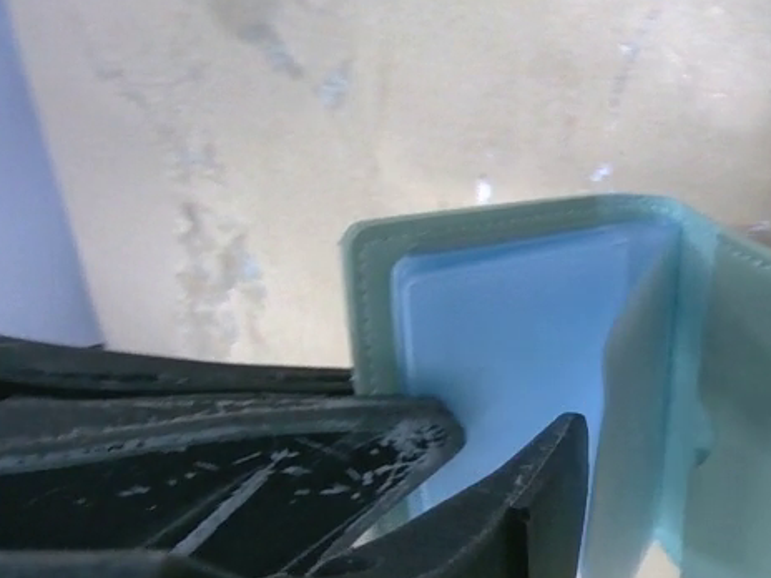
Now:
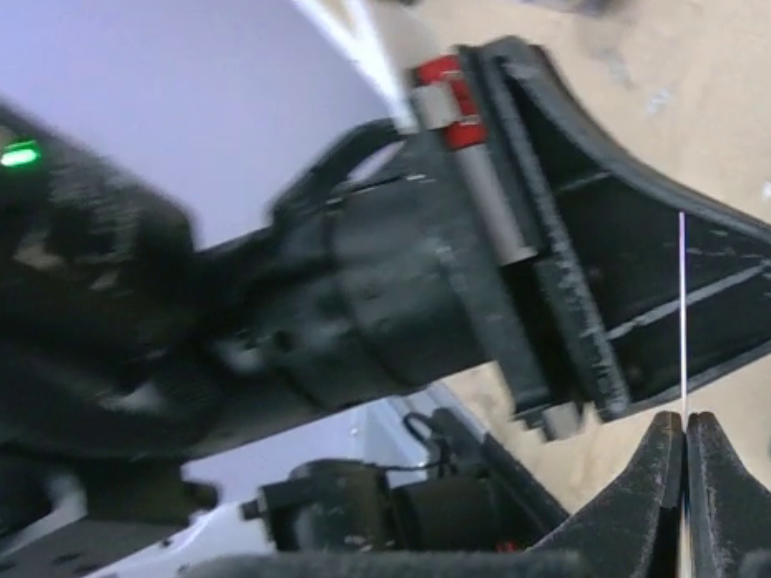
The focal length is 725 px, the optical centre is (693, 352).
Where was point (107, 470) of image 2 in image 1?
moved
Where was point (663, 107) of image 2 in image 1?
[341, 96]
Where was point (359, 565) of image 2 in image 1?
on the gripper
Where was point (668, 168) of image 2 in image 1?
[368, 171]
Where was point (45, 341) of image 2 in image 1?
moved
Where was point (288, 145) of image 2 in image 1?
out of view
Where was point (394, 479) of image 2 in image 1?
hidden
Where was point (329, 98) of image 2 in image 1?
out of view
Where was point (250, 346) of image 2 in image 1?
out of view
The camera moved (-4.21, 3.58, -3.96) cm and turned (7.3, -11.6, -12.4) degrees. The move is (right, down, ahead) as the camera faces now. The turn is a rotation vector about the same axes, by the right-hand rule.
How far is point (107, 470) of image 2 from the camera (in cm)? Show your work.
Same point in image 1: it moved, so can't triangulate
Depth by eye ≈ 19.1 cm
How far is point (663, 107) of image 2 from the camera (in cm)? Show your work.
Same point in image 1: (341, 96)
Lens distortion: small
With the camera's turn undone = (341, 96) rotated by (-7.3, 11.6, 12.4) degrees = (563, 161)
Parallax in x = 563 - 663 = -100 px
Pixels from centre = 563 - 693 = -130 px
Depth = (focal length × move right - pixels from centre × move ahead) / parallax = (725 × (-4.21) - (-130) × (-3.96)) / (-100) = (-3052.25 - 514.8) / (-100) = -3567.05 / (-100) = 35.7 cm
